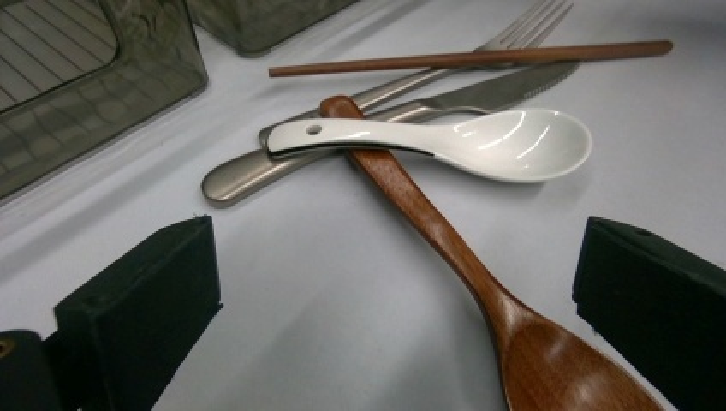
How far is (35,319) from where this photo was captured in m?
0.117

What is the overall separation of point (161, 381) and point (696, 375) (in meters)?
0.089

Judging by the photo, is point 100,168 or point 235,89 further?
point 235,89

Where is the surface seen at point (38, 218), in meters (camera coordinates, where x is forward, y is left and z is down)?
(0.138, 0.122, 0.005)

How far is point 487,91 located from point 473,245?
9.4cm

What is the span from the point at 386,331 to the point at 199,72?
0.146m

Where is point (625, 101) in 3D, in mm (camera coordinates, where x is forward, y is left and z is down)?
(207, -147, -58)

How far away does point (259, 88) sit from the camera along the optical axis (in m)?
0.189

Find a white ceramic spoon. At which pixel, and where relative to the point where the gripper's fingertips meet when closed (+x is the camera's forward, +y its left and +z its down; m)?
[480,142], offset (0.048, -0.041, -0.035)

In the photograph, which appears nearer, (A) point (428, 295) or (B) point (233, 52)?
(A) point (428, 295)

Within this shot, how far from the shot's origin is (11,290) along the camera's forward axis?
12.2 centimetres

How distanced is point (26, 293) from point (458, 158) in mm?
161

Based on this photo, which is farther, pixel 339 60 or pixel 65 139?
pixel 339 60

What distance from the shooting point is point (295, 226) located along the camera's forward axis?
0.473 ft

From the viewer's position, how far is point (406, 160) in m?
0.168

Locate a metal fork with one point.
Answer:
(512, 29)

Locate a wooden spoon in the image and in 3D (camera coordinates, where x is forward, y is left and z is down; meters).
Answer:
(428, 232), at (0.131, -0.023, 0.009)

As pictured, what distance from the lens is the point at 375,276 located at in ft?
0.443

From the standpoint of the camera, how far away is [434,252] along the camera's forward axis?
5.59 inches

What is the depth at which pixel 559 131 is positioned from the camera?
0.530 ft
